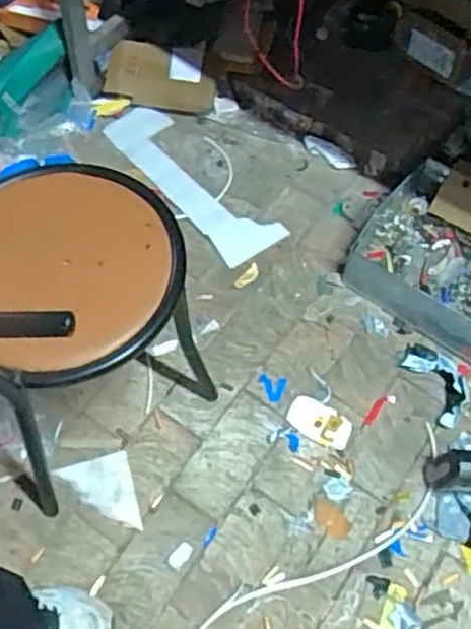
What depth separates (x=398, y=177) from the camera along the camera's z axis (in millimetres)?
1586

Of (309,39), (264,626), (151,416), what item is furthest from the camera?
(309,39)

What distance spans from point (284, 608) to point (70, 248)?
2.201 ft

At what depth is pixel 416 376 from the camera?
1.40 metres

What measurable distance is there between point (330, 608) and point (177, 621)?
248mm

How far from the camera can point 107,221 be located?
1.07 m

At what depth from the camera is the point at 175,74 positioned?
5.545ft

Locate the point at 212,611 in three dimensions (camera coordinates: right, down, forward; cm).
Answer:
(-3.8, 47.3, 119.8)

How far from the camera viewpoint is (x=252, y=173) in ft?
5.38

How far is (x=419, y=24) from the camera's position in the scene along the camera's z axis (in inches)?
65.12

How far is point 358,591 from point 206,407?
40.3 cm

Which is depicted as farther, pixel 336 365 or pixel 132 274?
pixel 336 365

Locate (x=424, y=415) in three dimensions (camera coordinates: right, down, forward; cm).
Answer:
(34.9, 18.3, 137.2)

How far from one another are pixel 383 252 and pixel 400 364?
246mm

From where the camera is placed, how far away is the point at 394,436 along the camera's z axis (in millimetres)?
1356

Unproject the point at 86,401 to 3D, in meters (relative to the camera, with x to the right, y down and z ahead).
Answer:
(-0.279, 0.162, 1.361)

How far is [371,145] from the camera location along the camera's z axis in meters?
1.63

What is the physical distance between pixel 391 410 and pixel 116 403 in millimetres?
513

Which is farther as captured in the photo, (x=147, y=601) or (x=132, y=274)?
(x=147, y=601)

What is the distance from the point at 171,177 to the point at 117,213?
56.0cm

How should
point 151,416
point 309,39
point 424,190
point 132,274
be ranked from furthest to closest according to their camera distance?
point 309,39, point 424,190, point 151,416, point 132,274

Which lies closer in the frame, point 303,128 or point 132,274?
point 132,274

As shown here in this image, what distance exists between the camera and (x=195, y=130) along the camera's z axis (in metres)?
1.69
